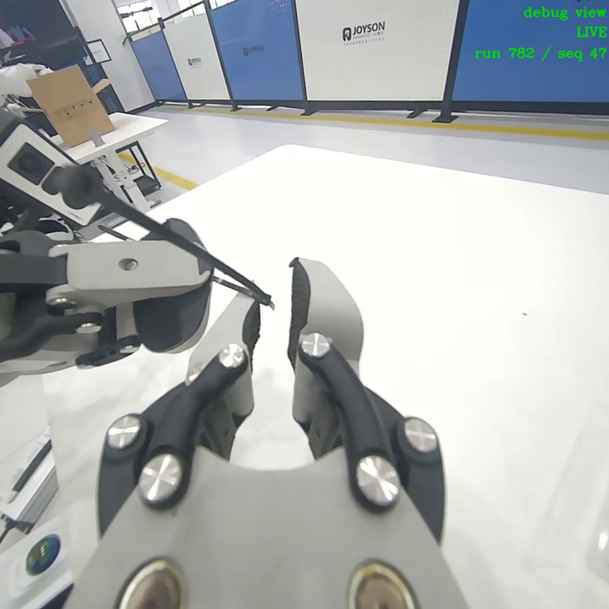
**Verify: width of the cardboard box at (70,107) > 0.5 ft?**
Yes

